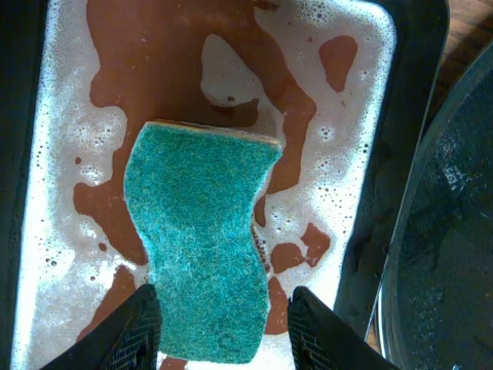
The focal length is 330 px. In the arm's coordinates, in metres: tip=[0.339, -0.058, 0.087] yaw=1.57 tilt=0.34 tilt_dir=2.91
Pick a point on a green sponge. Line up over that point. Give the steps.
Green sponge: pixel (199, 236)
Where the gripper would land: (212, 238)
Gap right in the image ≈ -0.006 m
Gap up in the image ≈ 0.001 m
Image right, in the arm's axes = (cos(yaw), sin(yaw)) = (cos(1.57), sin(1.57)) = (0.001, 1.000)
Image up, in the arm's axes = (-sin(yaw), cos(yaw)) = (-1.000, 0.001)
Move = gap right × image right + gap up × image up = -0.006 × (0.001, 1.000) + 0.001 × (-1.000, 0.001) = (-0.001, -0.006) m
Target = tip + move = (0.339, -0.058) + (-0.001, -0.006) = (0.338, -0.064) m
Length of the move = √((-0.001)² + (-0.006)²) = 0.006 m
Lined up already (within 0.02 m)? 0.006 < 0.02, so yes
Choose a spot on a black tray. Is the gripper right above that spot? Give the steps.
Black tray: pixel (2, 154)
Where the gripper would land: (212, 238)
Gap right in the image ≈ -0.104 m
Gap up in the image ≈ 0.039 m
Image right, in the arm's axes = (cos(yaw), sin(yaw)) = (cos(1.57), sin(1.57)) = (0.001, 1.000)
Image up, in the arm's axes = (-sin(yaw), cos(yaw)) = (-1.000, 0.001)
Move = gap right × image right + gap up × image up = -0.104 × (0.001, 1.000) + 0.039 × (-1.000, 0.001) = (-0.039, -0.104) m
Target = tip + move = (0.339, -0.058) + (-0.039, -0.104) = (0.300, -0.162) m
Length of the move = √((-0.039)² + (-0.104)²) = 0.111 m
Lined up (within 0.02 m)? 0.111 ≥ 0.02, so no
